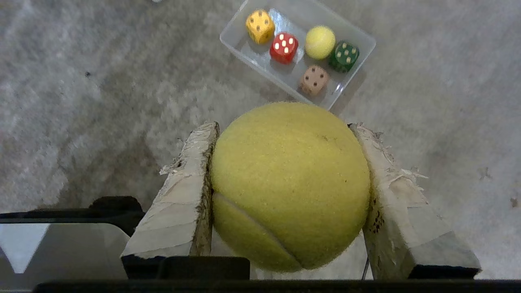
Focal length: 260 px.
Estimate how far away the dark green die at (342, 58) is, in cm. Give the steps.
Actual size ~ 5.7 cm
Edges: (336, 70), (350, 44)
Size in pixels = sqrt((350 - 336)**2 + (70 - 44)**2) = 30 px
Distance from the camera = focal length * actual size / size in pixels = 260 * 5.7 / 30 = 49.4 cm
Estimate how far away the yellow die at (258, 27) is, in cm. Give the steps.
Actual size ~ 5.5 cm
Edges: (249, 34), (271, 19)
Size in pixels = sqrt((271 - 249)**2 + (34 - 19)**2) = 27 px
Distance from the camera = focal length * actual size / size in pixels = 260 * 5.5 / 27 = 53.0 cm
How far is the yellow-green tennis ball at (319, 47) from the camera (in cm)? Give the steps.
Actual size ~ 6.4 cm
Edges: (318, 59), (322, 26)
Size in pixels = sqrt((322 - 318)**2 + (59 - 26)**2) = 33 px
Distance from the camera = focal length * actual size / size in pixels = 260 * 6.4 / 33 = 50.4 cm
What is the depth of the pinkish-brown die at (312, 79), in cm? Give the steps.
Actual size ~ 4.9 cm
Edges: (304, 73), (323, 87)
Size in pixels = sqrt((323 - 304)**2 + (87 - 73)**2) = 24 px
Distance from the camera = focal length * actual size / size in pixels = 260 * 4.9 / 24 = 53.1 cm
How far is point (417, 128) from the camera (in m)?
0.567
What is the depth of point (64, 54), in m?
0.616
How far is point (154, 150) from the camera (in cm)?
59.4
